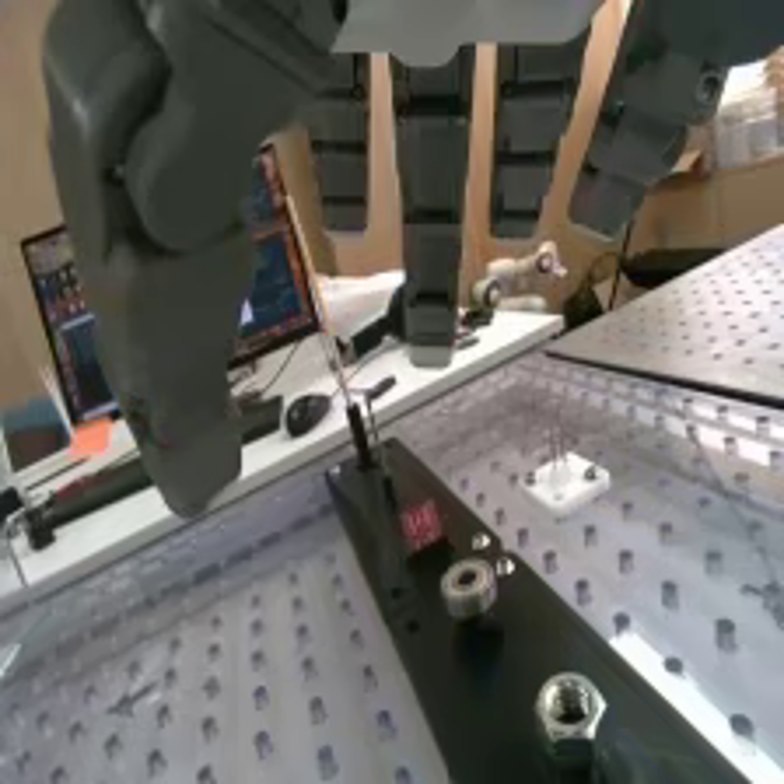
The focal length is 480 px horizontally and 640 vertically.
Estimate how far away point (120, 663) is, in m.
0.290
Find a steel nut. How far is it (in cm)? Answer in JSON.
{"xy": [568, 708], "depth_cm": 14.5}
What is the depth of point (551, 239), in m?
3.047
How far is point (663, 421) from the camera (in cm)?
31.0
